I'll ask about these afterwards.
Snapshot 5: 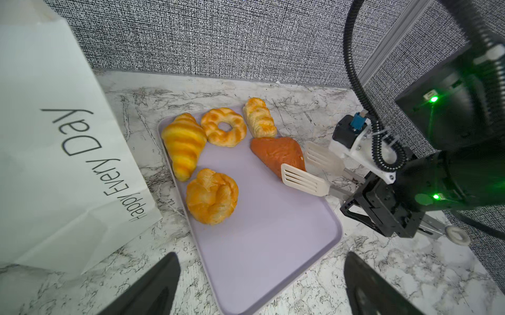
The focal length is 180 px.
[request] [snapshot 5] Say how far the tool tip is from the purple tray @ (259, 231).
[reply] 238 millimeters
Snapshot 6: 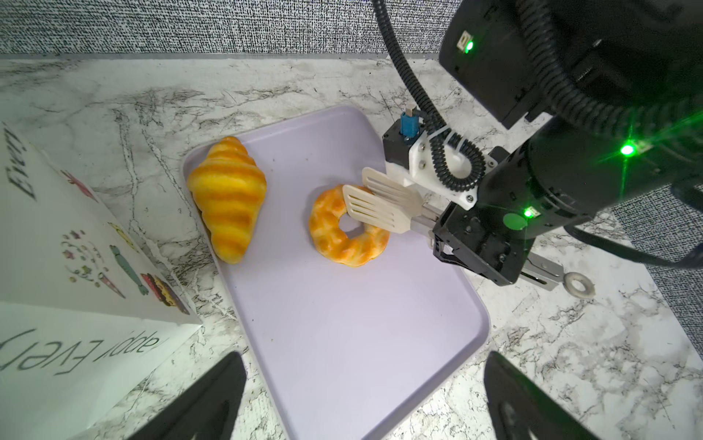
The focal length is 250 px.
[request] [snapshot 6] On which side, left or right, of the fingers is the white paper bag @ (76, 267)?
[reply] left
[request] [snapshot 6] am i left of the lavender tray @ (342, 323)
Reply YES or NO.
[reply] NO
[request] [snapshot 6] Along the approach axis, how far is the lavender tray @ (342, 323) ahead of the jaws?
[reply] 148 millimeters
